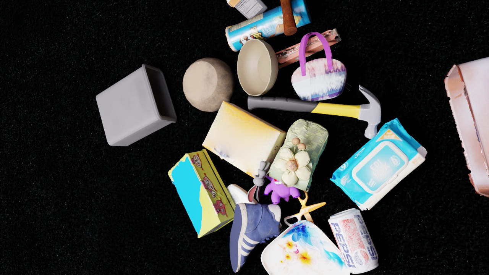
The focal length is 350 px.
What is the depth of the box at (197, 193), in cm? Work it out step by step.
Edge pixels: (185, 153), (220, 228)
True span ≈ 23.5 cm
Apparent span = sqrt((220 - 185)^2 + (228 - 153)^2) = 83 px
Depth = focal length * true span / apparent span = 350 * 23.5 / 83 = 99.1 cm
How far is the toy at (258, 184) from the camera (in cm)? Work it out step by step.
Edge pixels: (264, 161), (251, 202)
True span ≈ 11.3 cm
Apparent span = sqrt((264 - 251)^2 + (202 - 161)^2) = 43 px
Depth = focal length * true span / apparent span = 350 * 11.3 / 43 = 92.0 cm
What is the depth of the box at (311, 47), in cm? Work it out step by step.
Edge pixels: (277, 60), (338, 34)
True span ≈ 17.6 cm
Apparent span = sqrt((338 - 277)^2 + (60 - 34)^2) = 66 px
Depth = focal length * true span / apparent span = 350 * 17.6 / 66 = 93.3 cm
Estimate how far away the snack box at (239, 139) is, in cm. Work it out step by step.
Edge pixels: (212, 123), (274, 157)
True span ≈ 19.6 cm
Apparent span = sqrt((274 - 212)^2 + (157 - 123)^2) = 71 px
Depth = focal length * true span / apparent span = 350 * 19.6 / 71 = 96.6 cm
